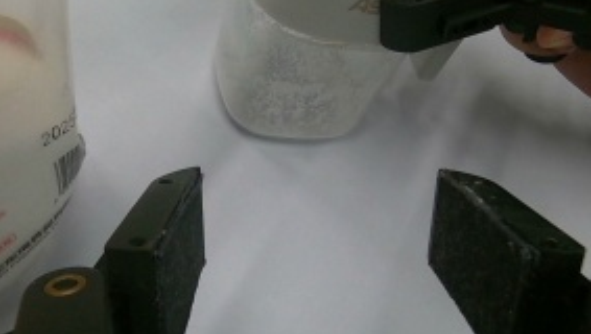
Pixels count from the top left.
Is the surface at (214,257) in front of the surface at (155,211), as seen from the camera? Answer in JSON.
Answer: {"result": false}
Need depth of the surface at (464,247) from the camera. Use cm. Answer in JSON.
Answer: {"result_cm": 9.4}
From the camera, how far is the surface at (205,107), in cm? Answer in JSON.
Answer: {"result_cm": 21.7}
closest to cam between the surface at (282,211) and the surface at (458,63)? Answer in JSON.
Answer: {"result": "surface at (282,211)"}
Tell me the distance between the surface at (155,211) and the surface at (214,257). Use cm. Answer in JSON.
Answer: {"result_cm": 9.9}
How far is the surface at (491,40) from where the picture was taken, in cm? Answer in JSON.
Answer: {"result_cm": 32.3}
